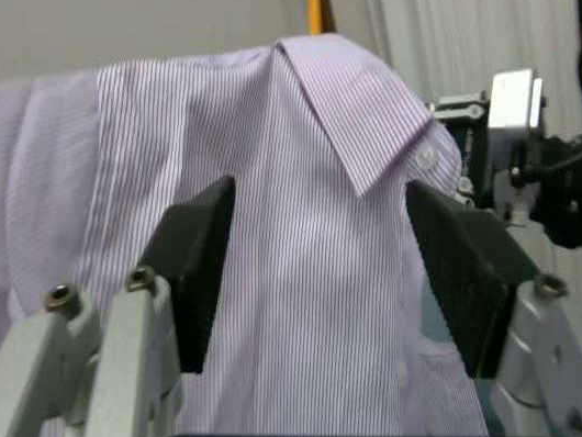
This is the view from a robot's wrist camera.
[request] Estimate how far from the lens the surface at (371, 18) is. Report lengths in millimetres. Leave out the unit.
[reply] 1217
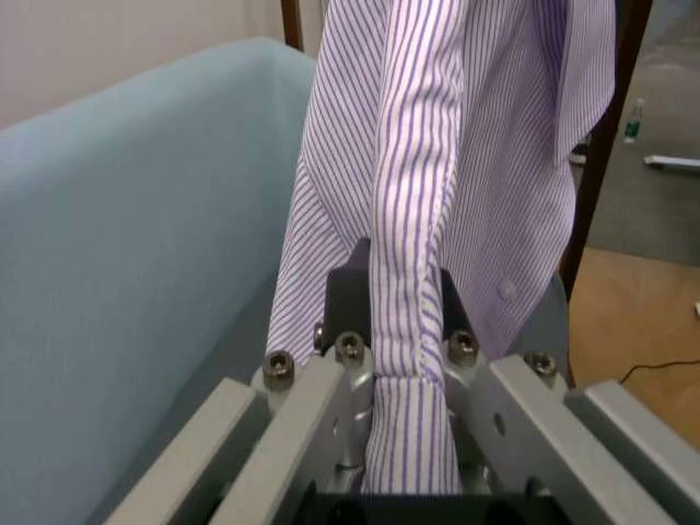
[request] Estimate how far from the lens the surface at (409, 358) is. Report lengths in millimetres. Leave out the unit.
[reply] 100
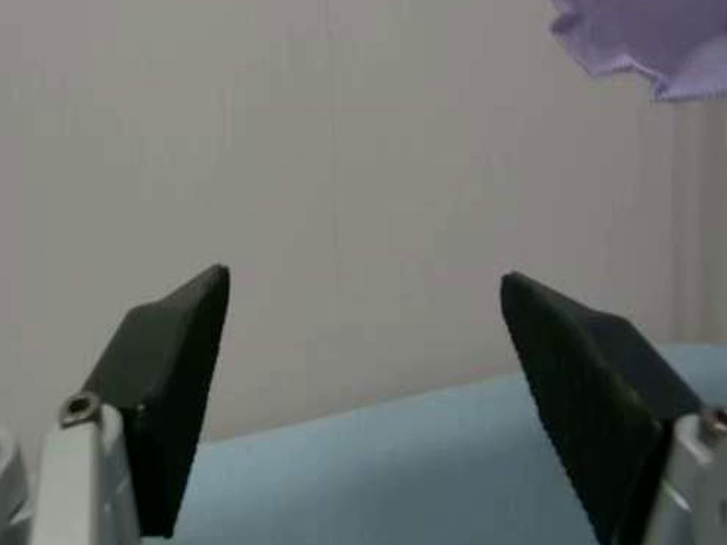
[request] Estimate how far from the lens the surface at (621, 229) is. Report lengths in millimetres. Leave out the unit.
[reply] 825
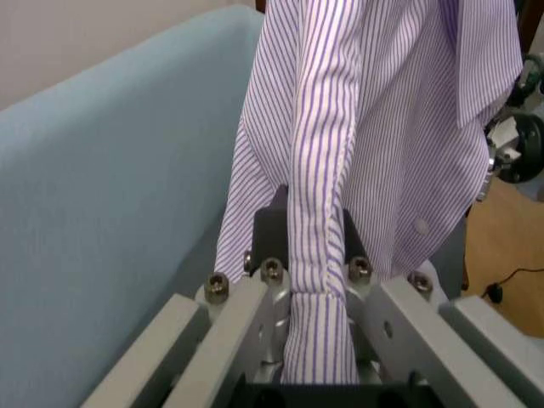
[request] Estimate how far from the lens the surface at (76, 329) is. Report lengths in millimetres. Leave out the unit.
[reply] 498
